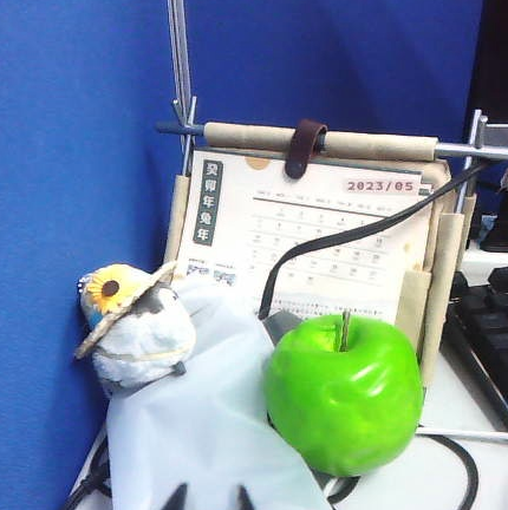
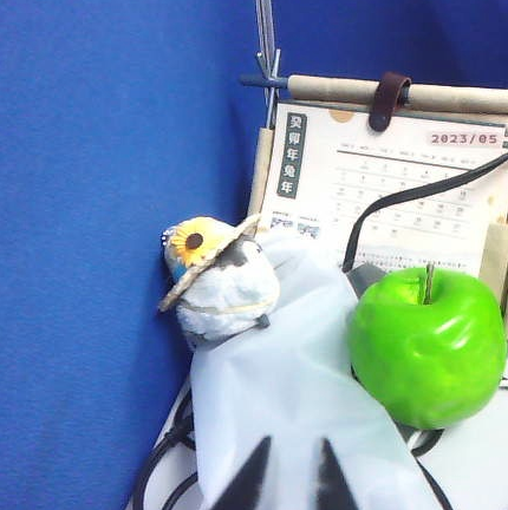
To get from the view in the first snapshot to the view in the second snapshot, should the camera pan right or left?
Left.
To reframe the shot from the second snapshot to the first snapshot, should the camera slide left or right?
Right.
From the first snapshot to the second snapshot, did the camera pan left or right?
Left.
